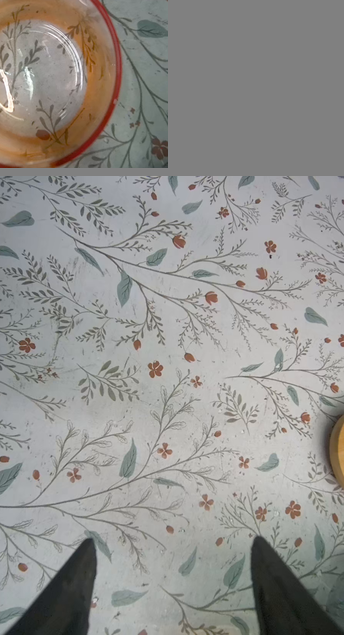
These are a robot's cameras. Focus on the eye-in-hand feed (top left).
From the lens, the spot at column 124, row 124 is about 0.18 m away.
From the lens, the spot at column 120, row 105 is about 0.18 m away.
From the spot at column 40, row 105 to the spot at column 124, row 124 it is 0.07 m.
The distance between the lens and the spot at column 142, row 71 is 0.18 m.
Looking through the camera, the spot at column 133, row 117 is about 0.18 m away.
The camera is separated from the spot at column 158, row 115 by 0.18 m.
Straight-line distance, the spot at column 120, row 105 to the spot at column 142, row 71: 0.03 m.
